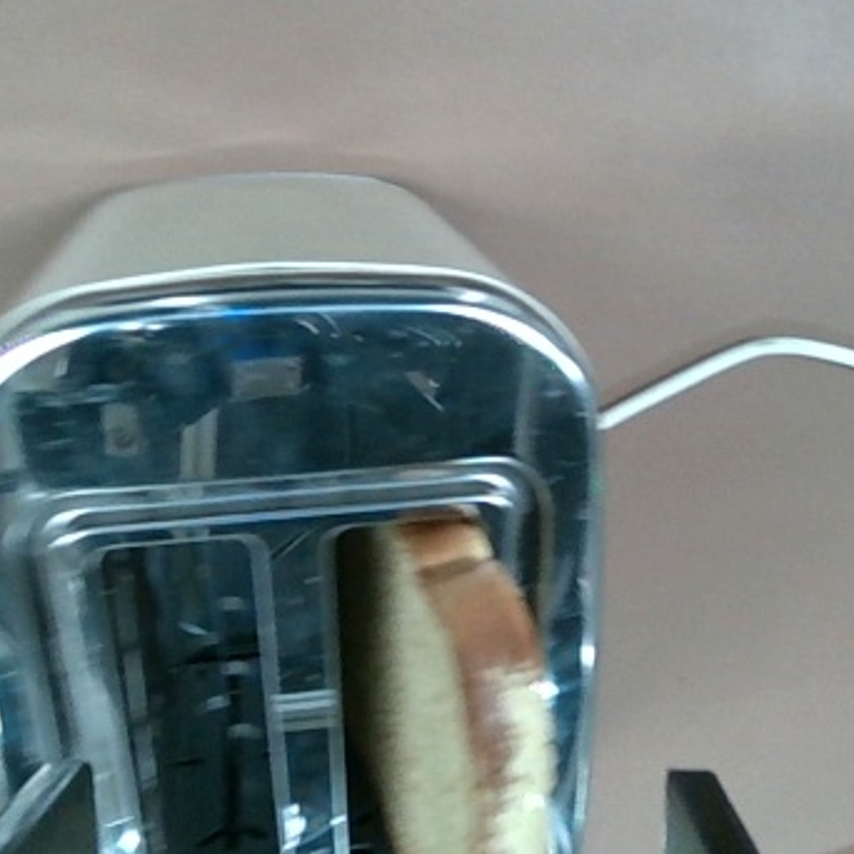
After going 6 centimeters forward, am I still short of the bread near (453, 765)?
Nope.
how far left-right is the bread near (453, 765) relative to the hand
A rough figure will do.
Right by 0.01 meters.
